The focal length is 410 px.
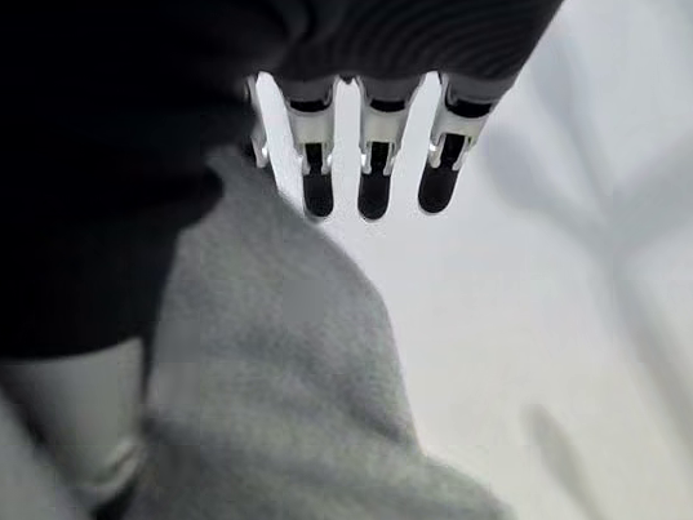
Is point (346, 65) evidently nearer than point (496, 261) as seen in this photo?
Yes

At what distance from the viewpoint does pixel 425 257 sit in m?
0.406

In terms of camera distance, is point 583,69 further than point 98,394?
Yes

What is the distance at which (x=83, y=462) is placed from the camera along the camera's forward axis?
77 mm

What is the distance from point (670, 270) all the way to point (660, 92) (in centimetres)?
13.5

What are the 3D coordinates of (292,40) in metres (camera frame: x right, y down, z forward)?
(-0.008, -0.034, 0.065)

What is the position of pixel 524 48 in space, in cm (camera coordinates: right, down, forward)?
(3.5, -4.1, 8.2)

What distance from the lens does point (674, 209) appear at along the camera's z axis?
31.4cm

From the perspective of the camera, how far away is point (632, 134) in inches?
12.58

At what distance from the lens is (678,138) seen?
12.16 inches

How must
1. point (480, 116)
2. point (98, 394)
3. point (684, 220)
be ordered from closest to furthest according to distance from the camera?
1. point (98, 394)
2. point (480, 116)
3. point (684, 220)

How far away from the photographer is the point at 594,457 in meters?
0.351

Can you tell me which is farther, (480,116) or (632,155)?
(632,155)

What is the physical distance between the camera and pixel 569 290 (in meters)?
0.351

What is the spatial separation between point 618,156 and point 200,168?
0.358 meters

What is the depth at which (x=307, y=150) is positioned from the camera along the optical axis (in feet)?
0.502

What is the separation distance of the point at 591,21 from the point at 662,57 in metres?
0.058

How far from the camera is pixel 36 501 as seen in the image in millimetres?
66

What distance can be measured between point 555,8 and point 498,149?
12.03 inches

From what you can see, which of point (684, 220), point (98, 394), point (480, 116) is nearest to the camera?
point (98, 394)

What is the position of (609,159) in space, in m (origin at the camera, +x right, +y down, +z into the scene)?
(0.208, -0.079, 0.328)

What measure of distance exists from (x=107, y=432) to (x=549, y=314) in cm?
36.1

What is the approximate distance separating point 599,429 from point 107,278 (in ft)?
1.344
